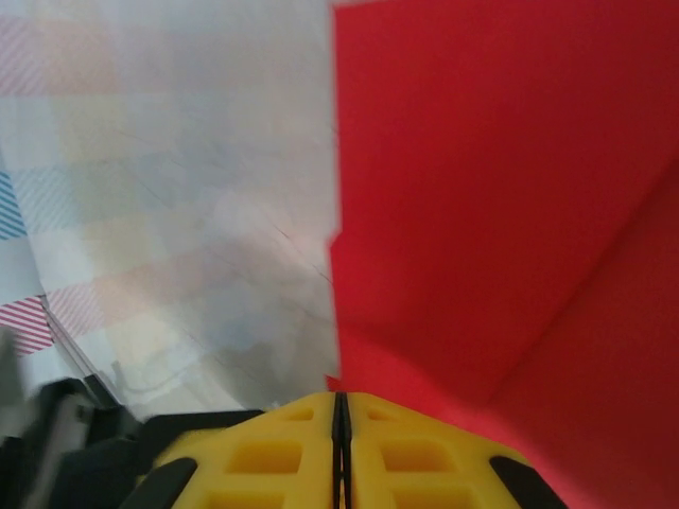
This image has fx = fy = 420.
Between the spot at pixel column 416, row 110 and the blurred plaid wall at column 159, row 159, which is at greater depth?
blurred plaid wall at column 159, row 159
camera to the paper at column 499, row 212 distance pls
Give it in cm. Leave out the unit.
7.7
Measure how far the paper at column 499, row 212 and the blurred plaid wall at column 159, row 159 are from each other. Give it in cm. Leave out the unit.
15.1
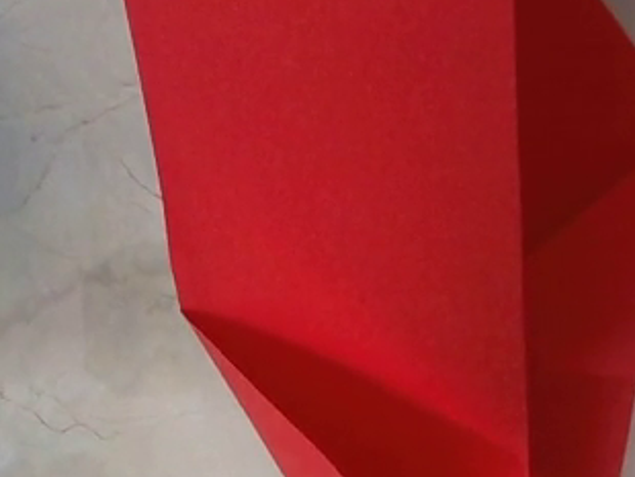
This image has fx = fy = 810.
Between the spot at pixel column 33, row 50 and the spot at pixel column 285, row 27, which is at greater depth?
spot at pixel column 33, row 50
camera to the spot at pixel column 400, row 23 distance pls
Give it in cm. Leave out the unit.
12.4
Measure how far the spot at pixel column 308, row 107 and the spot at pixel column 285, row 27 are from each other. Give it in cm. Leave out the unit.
1.3
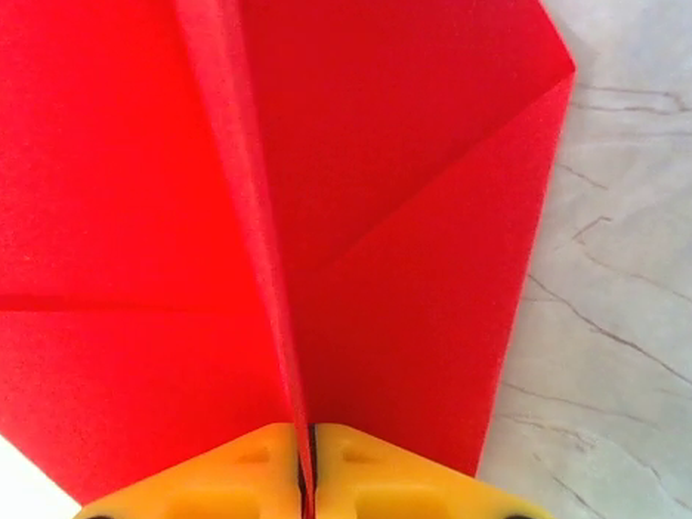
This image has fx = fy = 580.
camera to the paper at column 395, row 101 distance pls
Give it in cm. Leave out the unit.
7.9
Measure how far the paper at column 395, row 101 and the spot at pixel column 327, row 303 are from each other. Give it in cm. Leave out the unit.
3.2
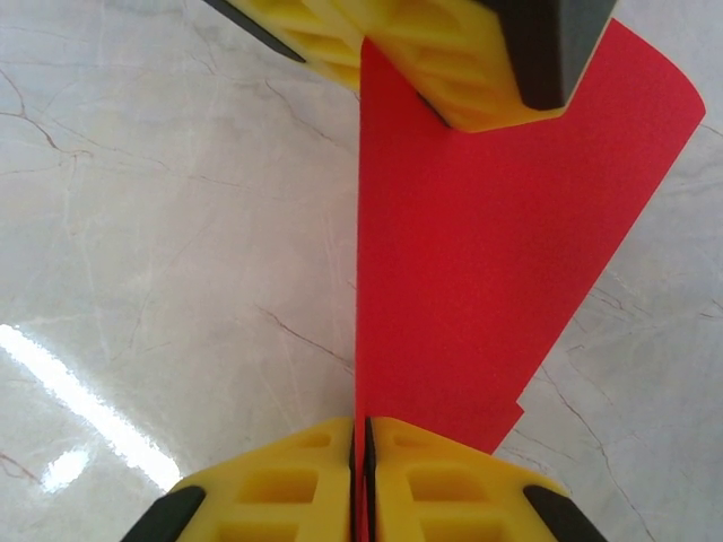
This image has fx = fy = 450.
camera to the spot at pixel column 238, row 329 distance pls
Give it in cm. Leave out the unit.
10.9
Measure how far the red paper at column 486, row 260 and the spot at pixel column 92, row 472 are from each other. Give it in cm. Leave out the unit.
10.7
